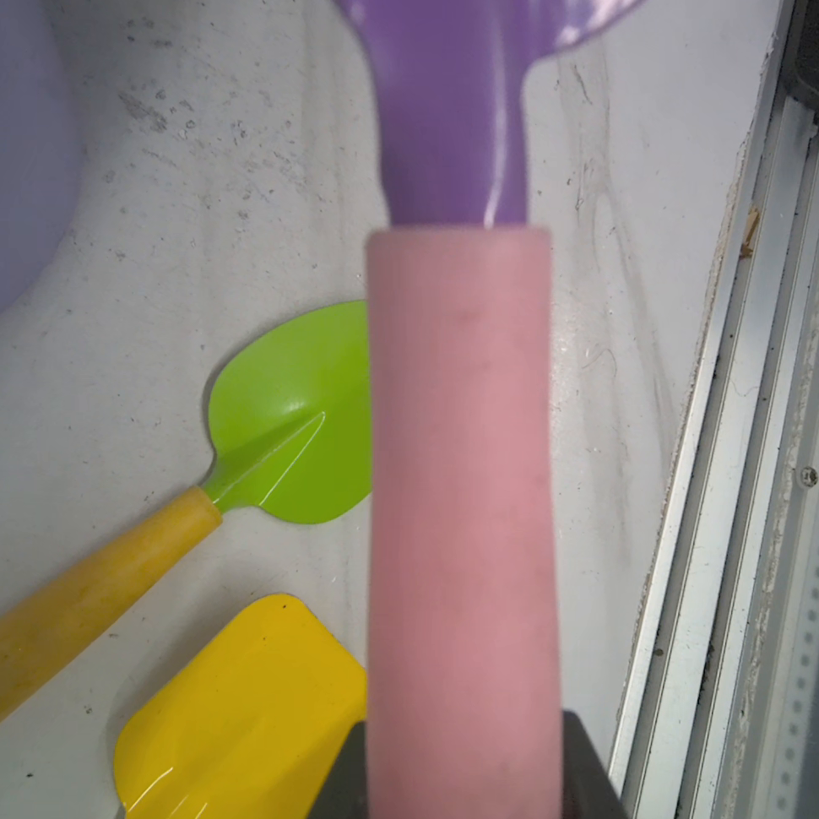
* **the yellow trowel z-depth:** 20.7 centimeters
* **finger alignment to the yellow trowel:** 7.5 centimeters left; 10.7 centimeters down
